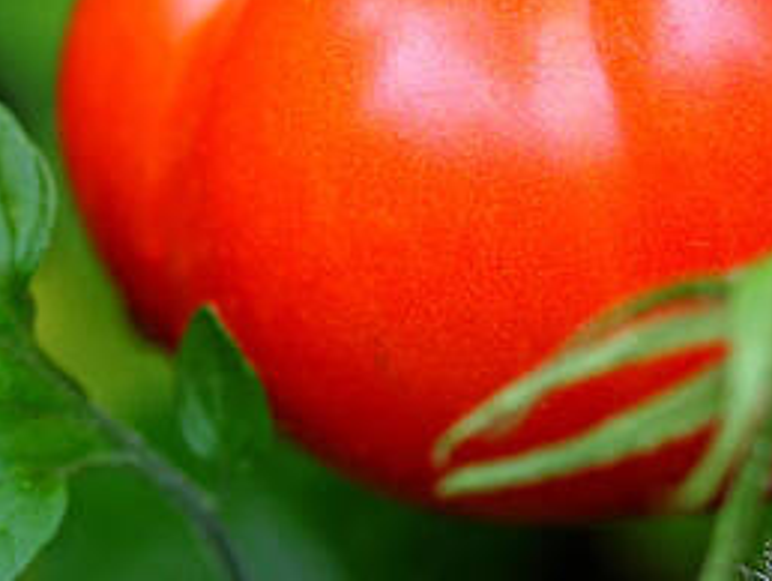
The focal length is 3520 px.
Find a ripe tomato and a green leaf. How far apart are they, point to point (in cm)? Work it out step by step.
Ripe tomato: at (537, 52), depth: about 25.2 cm
Green leaf: at (219, 393), depth: about 26.3 cm
Gap in the image plane: about 3.5 cm
Depth gap = 26.3 - 25.2 = 1.1 cm
Distance = sqrt(gap in the image plane^2 + depth gap^2) = sqrt(3.5^2 + 1.1^2) = 3.7 cm
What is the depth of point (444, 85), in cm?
25.3
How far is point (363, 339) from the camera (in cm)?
25.9
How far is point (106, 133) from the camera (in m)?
0.288
